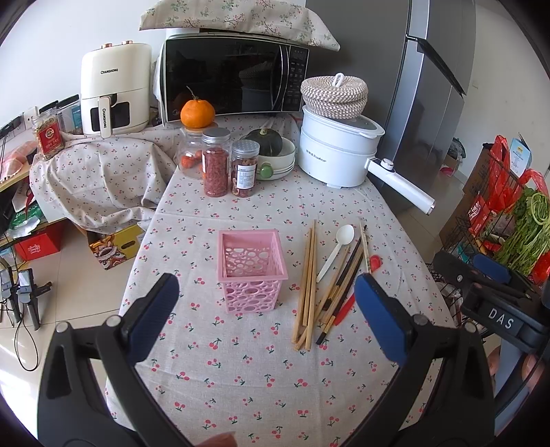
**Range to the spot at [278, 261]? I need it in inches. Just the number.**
9.7

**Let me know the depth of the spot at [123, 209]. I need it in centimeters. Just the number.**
57.4

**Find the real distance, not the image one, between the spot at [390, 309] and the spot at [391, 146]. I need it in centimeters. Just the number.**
67.2

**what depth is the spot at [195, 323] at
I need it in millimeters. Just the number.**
260

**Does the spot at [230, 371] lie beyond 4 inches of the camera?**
Yes

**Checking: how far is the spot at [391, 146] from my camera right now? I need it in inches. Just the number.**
22.7

